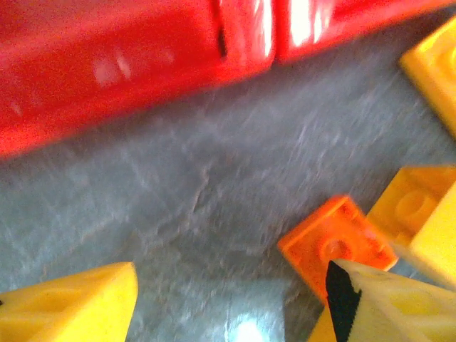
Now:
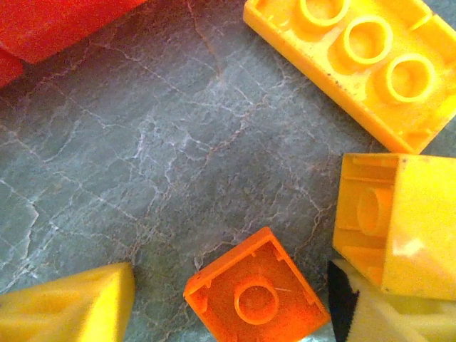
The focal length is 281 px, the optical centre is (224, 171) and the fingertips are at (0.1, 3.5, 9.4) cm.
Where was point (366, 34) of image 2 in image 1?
out of view
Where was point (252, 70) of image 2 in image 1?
[395, 91]
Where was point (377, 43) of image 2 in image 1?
out of view
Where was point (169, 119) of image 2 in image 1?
[328, 118]
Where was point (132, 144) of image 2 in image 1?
[295, 134]
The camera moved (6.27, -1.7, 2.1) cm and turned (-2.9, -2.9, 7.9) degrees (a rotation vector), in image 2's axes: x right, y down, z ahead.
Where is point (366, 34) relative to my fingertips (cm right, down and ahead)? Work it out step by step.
In image 1: out of view, so can't triangulate
Depth ≈ 7.9 cm
Right of the camera = (x − centre x) × depth ÷ focal length = (366 − 224) × 7.9 ÷ 281 = 4.0 cm
Down from the camera = (y − centre y) × depth ÷ focal length = (34 − 171) × 7.9 ÷ 281 = -3.9 cm
Offset = (right, down, depth) − fingertips = (4.0, -3.9, 7.9) − (0.1, 3.5, 9.4) = (3.9, -7.4, -1.5) cm
If I closed now, would that point be between the fingertips? no
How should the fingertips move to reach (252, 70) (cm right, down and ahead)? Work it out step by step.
In image 1: (395, 91)
Lens distortion: small
Without the rotation = (395, 91) rotated by (2.9, 2.9, -7.9) degrees = (404, 47)
Shift in x = 404 − 252 = 152 px
Pixels from centre = 404 − 224 = 180 px
Depth = (focal length × move right − pixels from centre × move ahead) ÷ shift = (281 × 6.27 − 180 × 2.1) ÷ 152 = (1761.87 − 378) ÷ 152 = 1383.87 ÷ 152 = 9.1 cm
Right of the camera = (x − centre x) × depth ÷ focal length = (252 − 224) × 9.1 ÷ 281 = 0.9 cm
Down from the camera = (y − centre y) × depth ÷ focal length = (70 − 171) × 9.1 ÷ 281 = -3.3 cm
Offset = (right, down, depth) − fingertips = (0.9, -3.3, 9.1) − (0.1, 3.5, 9.4) = (0.8, -6.8, -0.3) cm
If I closed now, would that point be between the fingertips? no
